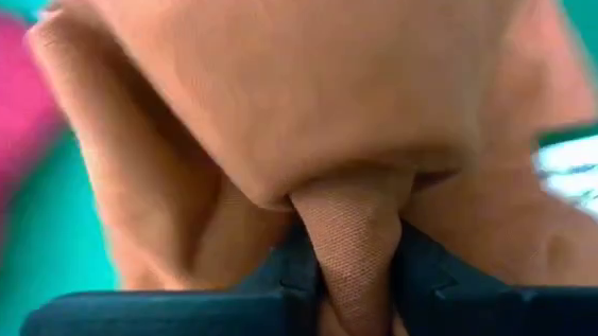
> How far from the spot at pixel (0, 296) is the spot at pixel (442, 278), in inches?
6.0
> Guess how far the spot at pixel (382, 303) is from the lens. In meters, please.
0.076
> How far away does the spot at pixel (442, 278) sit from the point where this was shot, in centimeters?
6.2
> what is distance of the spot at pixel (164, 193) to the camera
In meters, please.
0.094
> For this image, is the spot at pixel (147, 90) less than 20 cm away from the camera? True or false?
True
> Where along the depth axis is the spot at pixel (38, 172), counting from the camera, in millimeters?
133
